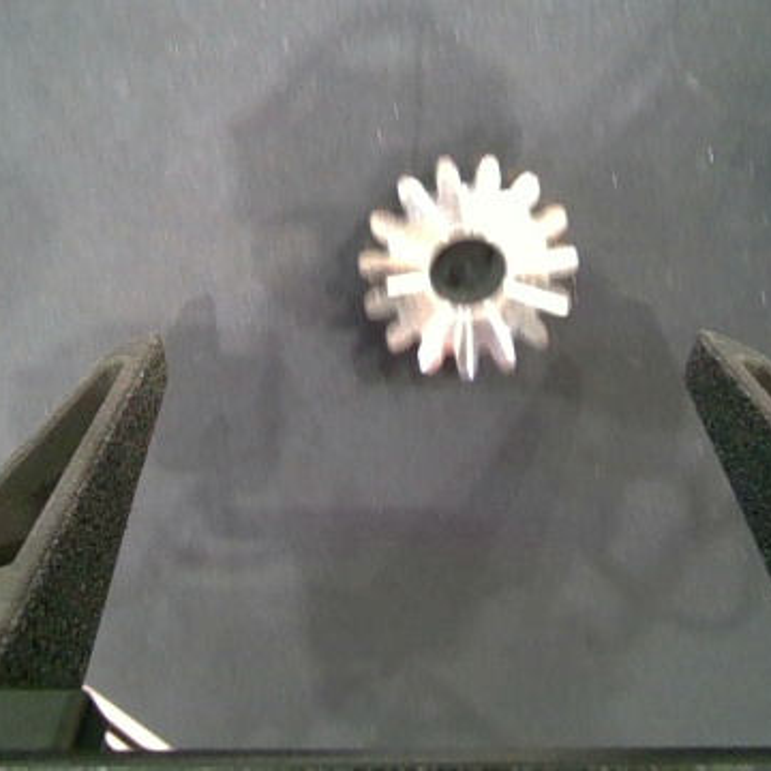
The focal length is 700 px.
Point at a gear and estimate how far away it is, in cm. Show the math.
Pixel: (467, 266)
Edge pixels: (443, 157), (487, 351)
Size in pixels = sqrt((487 - 443)^2 + (351 - 157)^2) = 199 px
Physical size ≈ 3.8 cm
Distance = focal length * physical size / size in pixels = 700 * 3.8 / 199 = 13.4 cm
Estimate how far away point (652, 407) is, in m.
0.17
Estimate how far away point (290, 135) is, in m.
0.15
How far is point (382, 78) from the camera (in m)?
0.15
